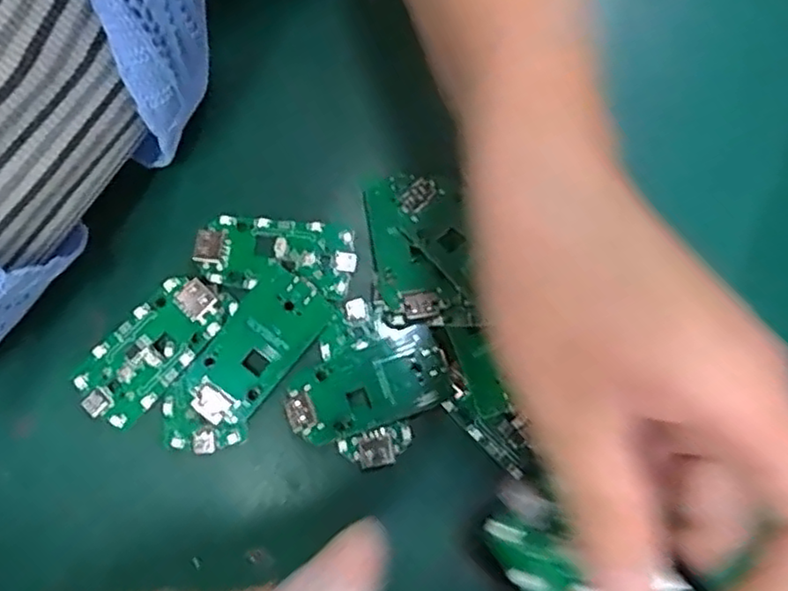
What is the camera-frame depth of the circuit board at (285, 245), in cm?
26.6
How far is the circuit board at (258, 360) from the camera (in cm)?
25.5
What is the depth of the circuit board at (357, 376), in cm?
25.6
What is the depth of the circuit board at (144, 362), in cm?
25.6
